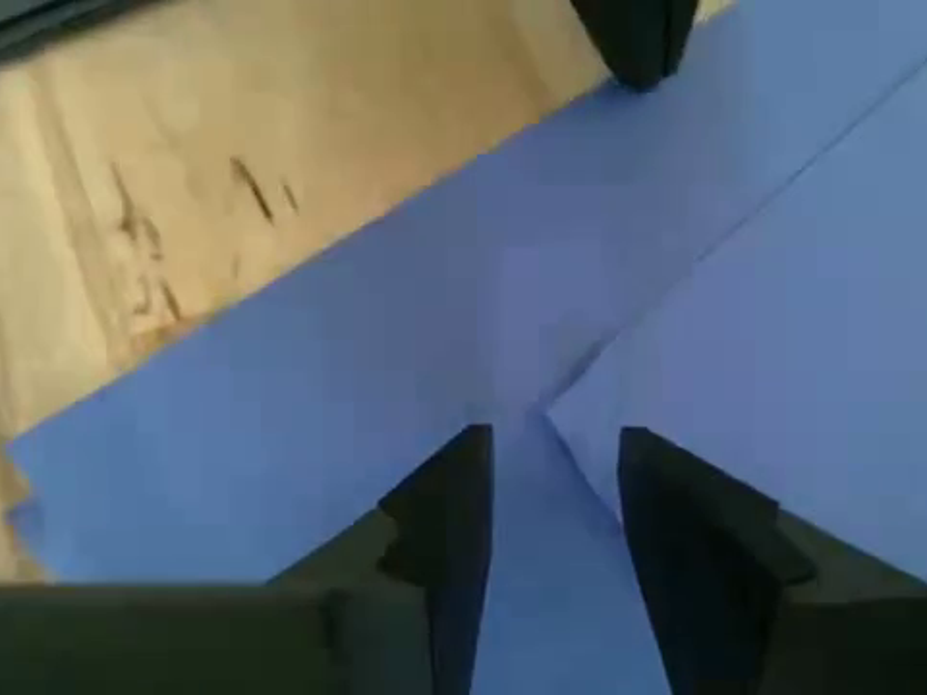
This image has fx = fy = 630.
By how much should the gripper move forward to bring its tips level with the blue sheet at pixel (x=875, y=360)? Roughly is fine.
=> 27 millimetres
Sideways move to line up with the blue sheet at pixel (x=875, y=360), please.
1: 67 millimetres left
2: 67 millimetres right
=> 2: 67 millimetres right
